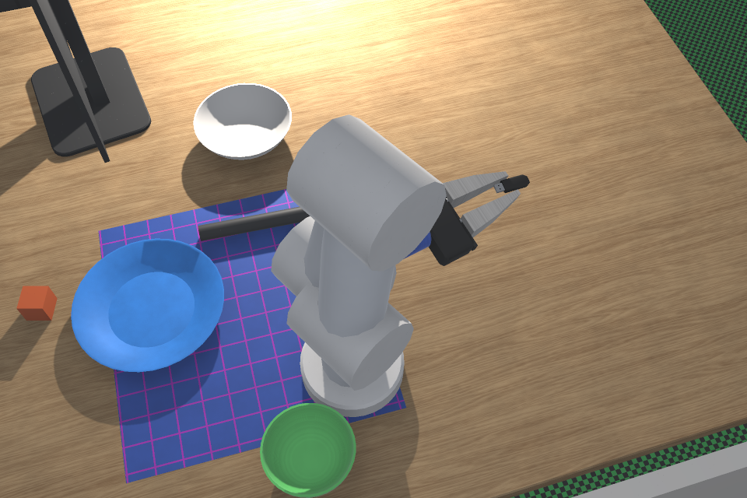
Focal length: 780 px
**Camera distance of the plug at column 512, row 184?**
The camera is 3.6 feet from the plug at column 512, row 184.

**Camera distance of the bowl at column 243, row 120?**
The camera is 4.4 feet from the bowl at column 243, row 120.

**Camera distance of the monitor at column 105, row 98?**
The camera is 4.4 feet from the monitor at column 105, row 98.

